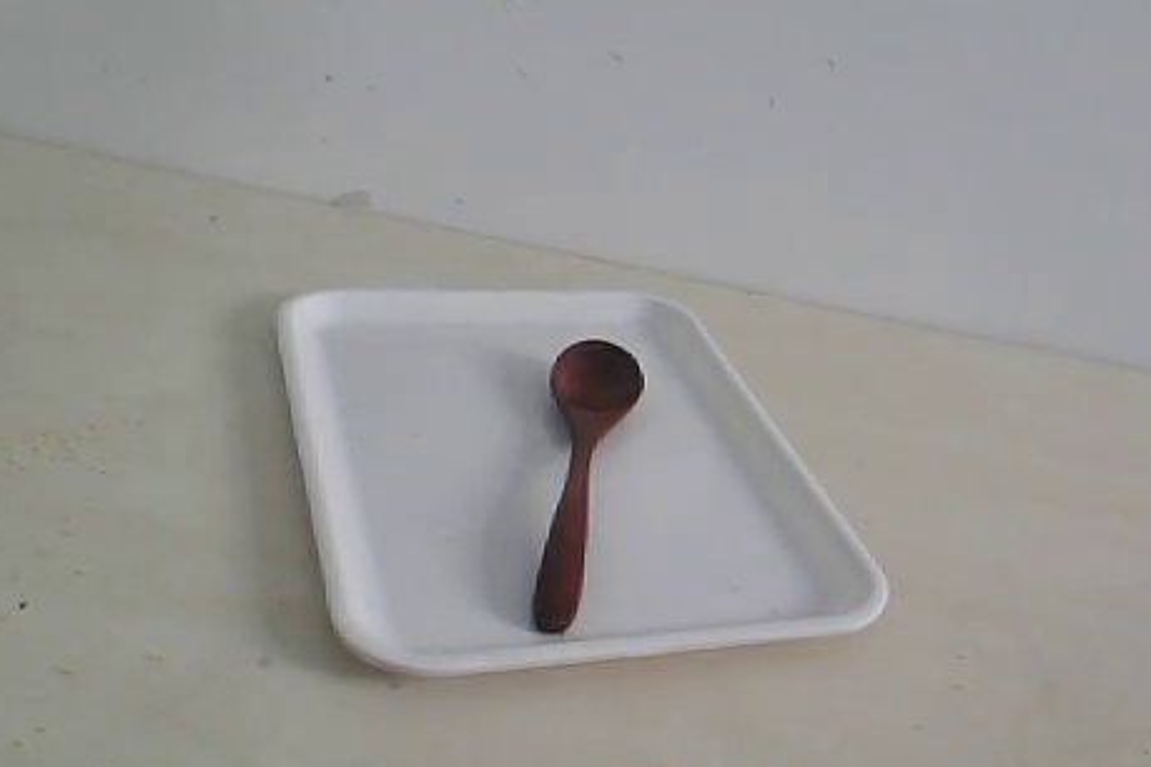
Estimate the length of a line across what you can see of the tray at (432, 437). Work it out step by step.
Actual size ~ 19.6 cm
Edges: (308, 492), (784, 441)
Size in pixels = sqrt((784 - 308)**2 + (492 - 441)**2) = 479 px
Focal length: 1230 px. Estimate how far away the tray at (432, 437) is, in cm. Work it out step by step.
Depth = focal length * actual size / size in pixels = 1230 * 19.6 / 479 = 50.3 cm
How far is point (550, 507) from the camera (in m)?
0.469
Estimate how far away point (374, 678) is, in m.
0.381
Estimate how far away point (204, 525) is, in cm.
42.7
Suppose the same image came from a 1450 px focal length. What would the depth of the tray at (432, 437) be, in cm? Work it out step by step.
Depth = focal length * actual size / size in pixels = 1450 * 19.6 / 479 = 59.3 cm
